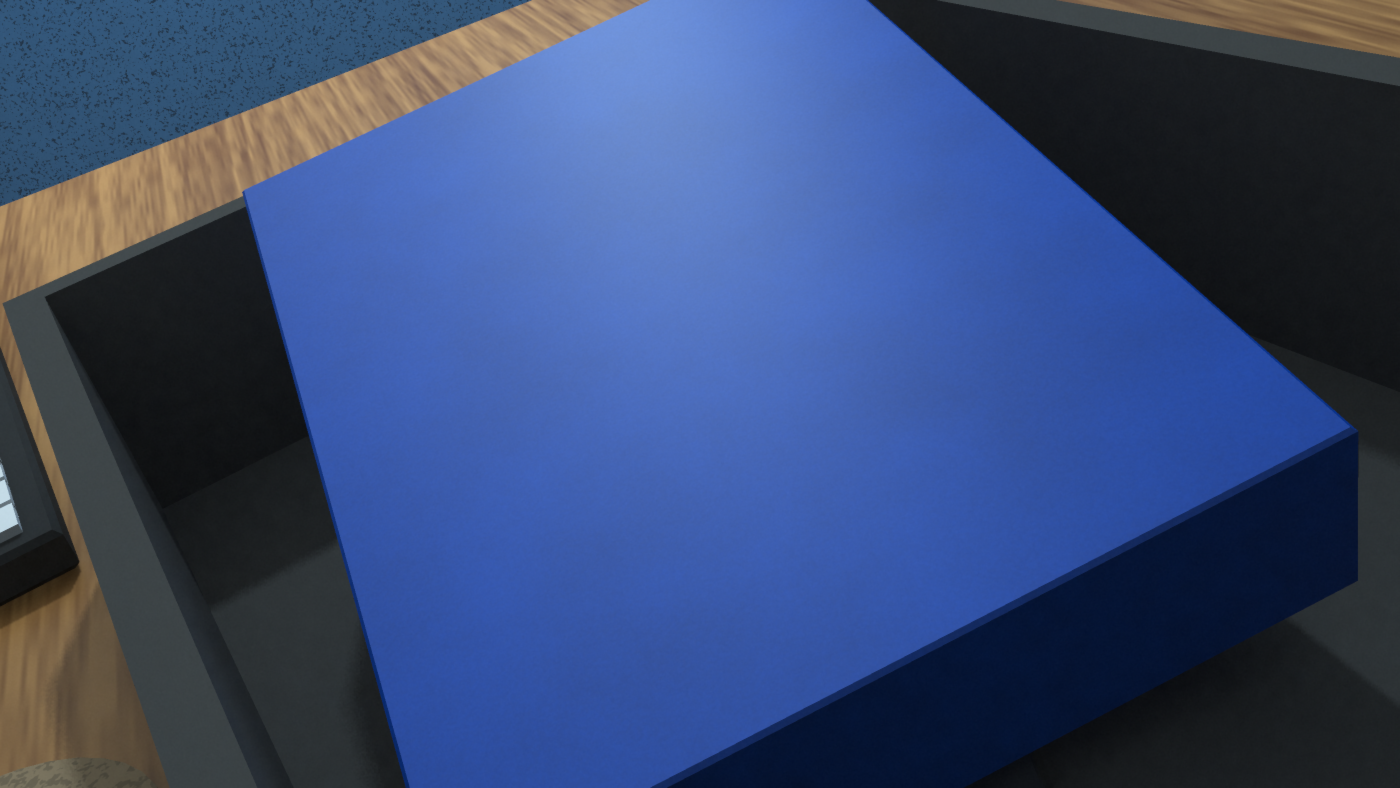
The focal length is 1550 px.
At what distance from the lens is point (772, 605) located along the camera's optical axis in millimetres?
245

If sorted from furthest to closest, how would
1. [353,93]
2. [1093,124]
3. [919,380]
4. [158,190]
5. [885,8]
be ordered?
[353,93] > [158,190] > [885,8] > [1093,124] > [919,380]

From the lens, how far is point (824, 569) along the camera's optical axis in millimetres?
247

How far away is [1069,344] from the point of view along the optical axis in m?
0.267

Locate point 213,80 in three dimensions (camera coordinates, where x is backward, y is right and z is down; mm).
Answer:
(-2820, -885, -570)

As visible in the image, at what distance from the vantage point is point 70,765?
35.5 centimetres

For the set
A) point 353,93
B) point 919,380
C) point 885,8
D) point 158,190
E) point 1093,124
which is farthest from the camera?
point 353,93

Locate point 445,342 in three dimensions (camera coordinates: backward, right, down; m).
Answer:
(-0.319, -0.052, -0.011)

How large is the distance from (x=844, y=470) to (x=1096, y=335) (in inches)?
1.96

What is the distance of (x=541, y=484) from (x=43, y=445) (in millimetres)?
314

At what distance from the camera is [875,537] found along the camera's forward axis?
0.817 feet

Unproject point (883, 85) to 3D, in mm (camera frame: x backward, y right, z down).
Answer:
(-339, 40, -68)

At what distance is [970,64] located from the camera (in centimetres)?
41.9

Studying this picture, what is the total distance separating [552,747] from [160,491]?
0.834ft

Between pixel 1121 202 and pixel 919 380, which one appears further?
pixel 1121 202

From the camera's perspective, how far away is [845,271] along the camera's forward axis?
298mm

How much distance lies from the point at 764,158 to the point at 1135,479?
4.85 inches

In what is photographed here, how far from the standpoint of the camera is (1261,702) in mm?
271

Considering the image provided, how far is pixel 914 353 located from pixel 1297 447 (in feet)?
0.222

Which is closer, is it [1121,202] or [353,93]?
[1121,202]

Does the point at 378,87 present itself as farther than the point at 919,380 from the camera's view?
Yes

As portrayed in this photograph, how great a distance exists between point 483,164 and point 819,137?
0.082m

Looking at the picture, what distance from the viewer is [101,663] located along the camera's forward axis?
1.300 ft
